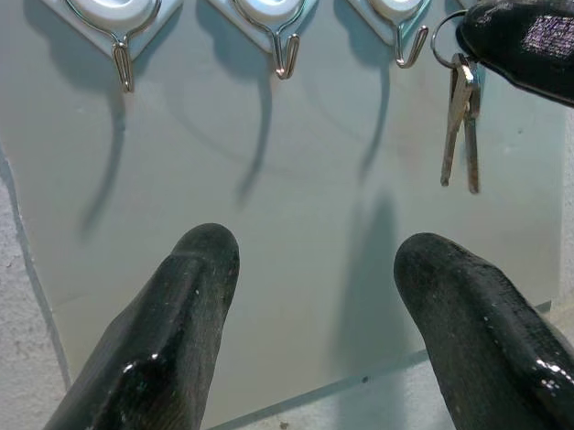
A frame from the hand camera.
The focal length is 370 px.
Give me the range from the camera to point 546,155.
About 232 millimeters.
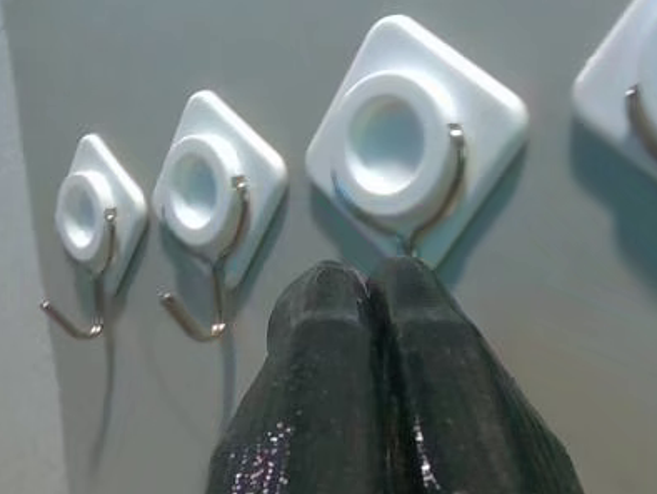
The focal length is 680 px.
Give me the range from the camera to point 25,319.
About 282 millimeters.
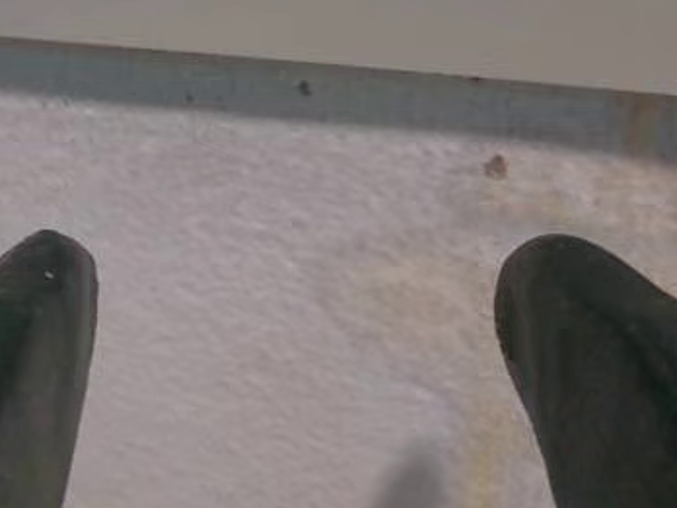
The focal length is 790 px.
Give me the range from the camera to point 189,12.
About 132 millimeters.
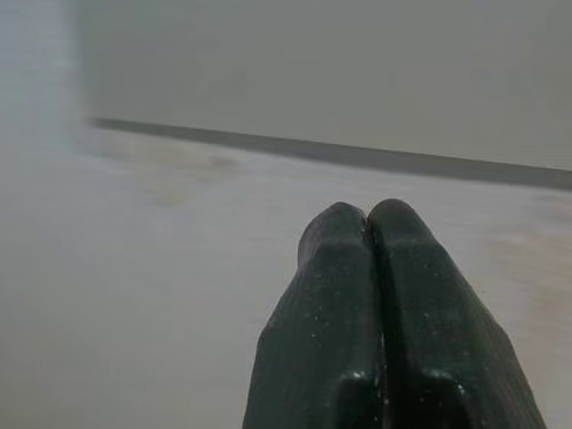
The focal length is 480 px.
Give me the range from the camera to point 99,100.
About 293 millimeters.
